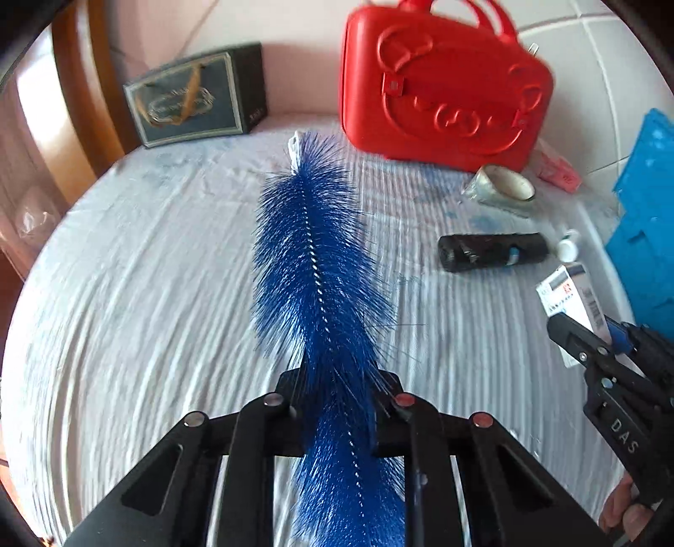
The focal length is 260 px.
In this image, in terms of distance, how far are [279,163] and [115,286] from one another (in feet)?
0.885

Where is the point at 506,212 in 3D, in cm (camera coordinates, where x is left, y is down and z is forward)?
(-23.5, -9.9, 28.9)

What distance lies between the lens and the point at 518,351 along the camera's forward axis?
0.186 m

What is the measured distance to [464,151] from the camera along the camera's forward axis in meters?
0.281

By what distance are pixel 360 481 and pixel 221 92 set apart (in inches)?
19.72

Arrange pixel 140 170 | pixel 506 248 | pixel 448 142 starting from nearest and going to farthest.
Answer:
1. pixel 506 248
2. pixel 448 142
3. pixel 140 170

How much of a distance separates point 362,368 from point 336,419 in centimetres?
2.1

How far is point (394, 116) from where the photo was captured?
259 millimetres

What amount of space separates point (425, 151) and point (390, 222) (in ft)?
0.422

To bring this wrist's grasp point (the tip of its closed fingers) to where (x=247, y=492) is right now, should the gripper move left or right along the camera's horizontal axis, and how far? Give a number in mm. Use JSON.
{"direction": "left", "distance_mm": 20}

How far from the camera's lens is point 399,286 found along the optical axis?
0.728 ft

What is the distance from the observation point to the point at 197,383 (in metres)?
0.170

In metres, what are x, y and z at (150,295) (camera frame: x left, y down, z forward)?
(0.186, 0.011, 0.211)

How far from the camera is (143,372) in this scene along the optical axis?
16.9 centimetres

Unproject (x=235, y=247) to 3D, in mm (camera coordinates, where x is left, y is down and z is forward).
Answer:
(100, -37, 243)

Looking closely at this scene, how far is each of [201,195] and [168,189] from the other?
77mm

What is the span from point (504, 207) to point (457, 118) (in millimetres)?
132

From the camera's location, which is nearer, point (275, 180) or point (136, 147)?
point (275, 180)

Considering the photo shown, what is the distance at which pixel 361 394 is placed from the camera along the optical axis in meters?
0.085

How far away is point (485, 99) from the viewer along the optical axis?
21.2 centimetres

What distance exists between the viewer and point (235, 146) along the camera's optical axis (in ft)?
1.202

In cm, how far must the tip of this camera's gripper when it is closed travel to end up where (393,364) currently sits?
7.3

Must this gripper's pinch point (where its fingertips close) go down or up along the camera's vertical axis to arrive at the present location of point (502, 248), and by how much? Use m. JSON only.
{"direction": "up", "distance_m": 0.070}

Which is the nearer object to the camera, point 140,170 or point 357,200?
point 357,200

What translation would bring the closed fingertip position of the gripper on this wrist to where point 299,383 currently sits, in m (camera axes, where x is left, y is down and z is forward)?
(0.013, 0.001, -0.044)

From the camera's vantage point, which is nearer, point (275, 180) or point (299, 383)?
point (299, 383)

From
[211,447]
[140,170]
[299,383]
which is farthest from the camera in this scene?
[140,170]
